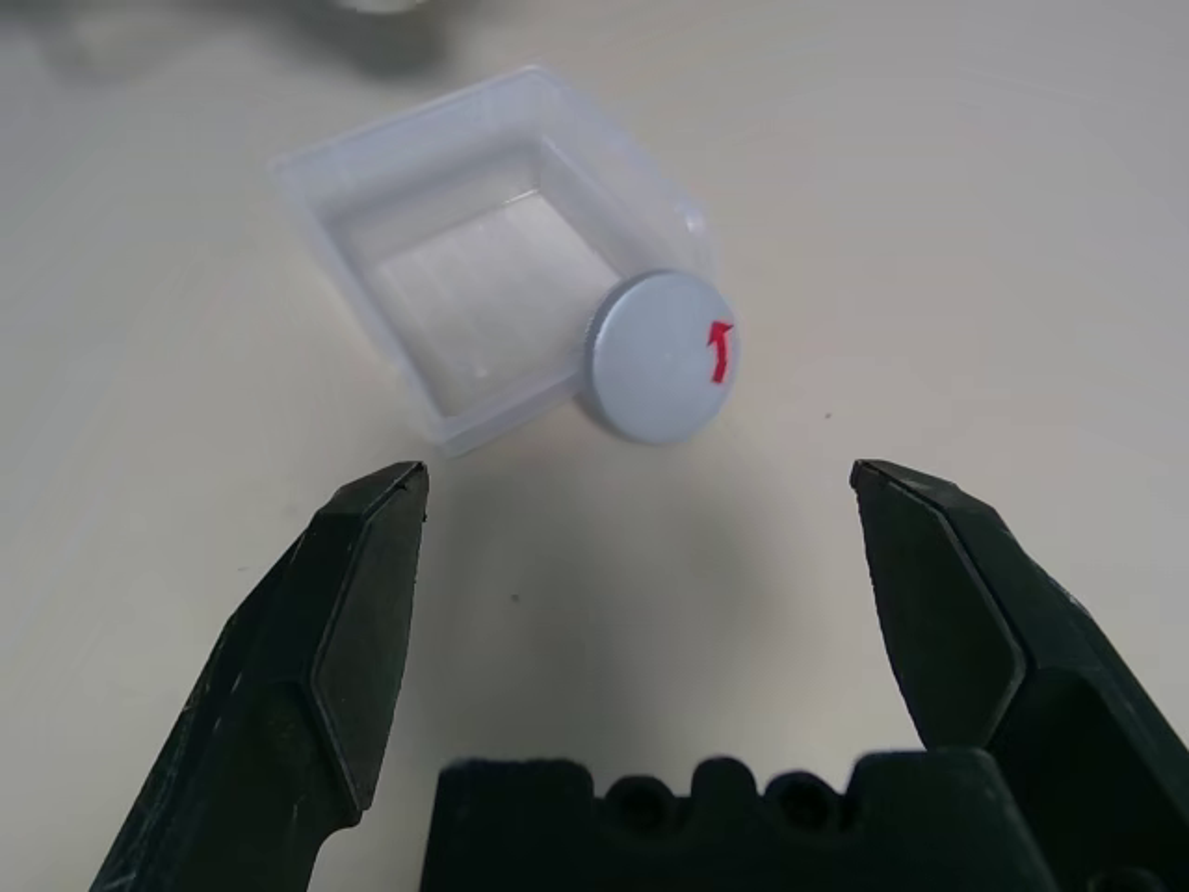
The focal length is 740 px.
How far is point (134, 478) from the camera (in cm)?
22.7
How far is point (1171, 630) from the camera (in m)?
0.20
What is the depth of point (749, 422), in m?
0.23
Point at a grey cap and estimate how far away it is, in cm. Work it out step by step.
Location: (658, 359)
Endpoints: (646, 443), (674, 271)
Size in pixels = √((674 − 646)² + (443 − 271)²) = 174 px
Actual size ≈ 5.1 cm
Distance = focal length × actual size / size in pixels = 740 × 5.1 / 174 = 21.7 cm
